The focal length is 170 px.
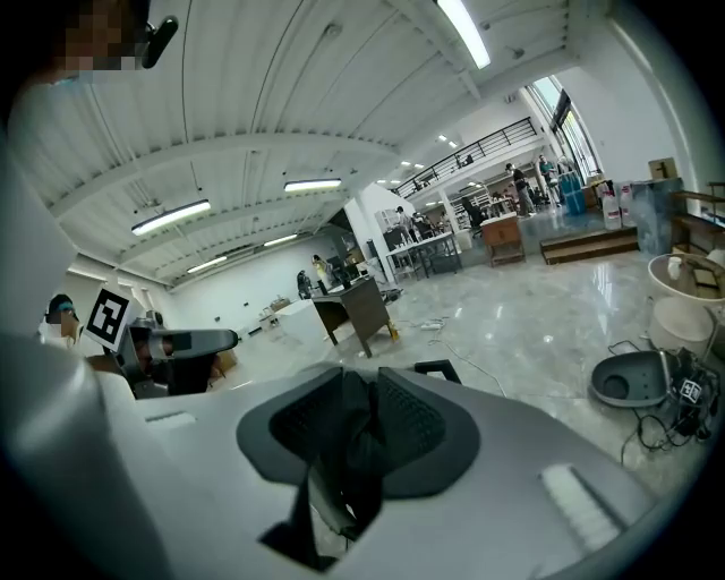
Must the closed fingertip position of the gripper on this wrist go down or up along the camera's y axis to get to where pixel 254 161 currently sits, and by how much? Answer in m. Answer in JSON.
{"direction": "up", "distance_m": 1.795}

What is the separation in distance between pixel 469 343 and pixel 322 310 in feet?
5.559

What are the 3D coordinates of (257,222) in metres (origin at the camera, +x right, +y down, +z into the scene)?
(-2.533, -1.552, 3.878)

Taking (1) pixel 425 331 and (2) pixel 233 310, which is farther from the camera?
(2) pixel 233 310

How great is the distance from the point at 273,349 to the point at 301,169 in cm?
347.6

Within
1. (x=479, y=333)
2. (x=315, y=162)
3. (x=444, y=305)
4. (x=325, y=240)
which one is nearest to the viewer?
(x=479, y=333)

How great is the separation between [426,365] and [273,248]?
5.910 metres

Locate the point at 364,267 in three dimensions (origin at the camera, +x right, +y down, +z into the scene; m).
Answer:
(0.176, -0.422, 4.553)

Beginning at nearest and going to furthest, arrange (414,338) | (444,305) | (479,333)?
(479,333)
(414,338)
(444,305)

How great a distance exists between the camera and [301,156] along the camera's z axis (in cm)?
233.2

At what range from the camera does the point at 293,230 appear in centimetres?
500.1

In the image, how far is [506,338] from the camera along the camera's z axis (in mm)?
1057

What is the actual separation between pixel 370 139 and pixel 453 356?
3459mm

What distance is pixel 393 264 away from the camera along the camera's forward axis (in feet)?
14.382

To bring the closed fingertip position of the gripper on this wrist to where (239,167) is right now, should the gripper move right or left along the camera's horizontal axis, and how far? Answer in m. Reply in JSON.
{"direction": "left", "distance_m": 1.665}

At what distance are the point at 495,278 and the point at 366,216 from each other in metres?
3.343

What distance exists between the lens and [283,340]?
3453mm

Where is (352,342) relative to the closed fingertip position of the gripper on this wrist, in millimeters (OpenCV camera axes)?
(-55, 718, 2065)

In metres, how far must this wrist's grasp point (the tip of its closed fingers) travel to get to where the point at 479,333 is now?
1.634

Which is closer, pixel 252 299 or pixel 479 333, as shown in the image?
pixel 479 333

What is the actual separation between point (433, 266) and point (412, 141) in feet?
8.628

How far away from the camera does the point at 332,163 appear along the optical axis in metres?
2.901

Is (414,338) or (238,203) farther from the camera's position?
(238,203)

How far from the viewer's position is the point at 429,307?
7.154 feet

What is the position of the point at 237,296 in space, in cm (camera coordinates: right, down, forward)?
(-382.1, 40.1, 481.5)

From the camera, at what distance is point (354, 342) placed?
216.3 centimetres

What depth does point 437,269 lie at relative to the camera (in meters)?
3.451
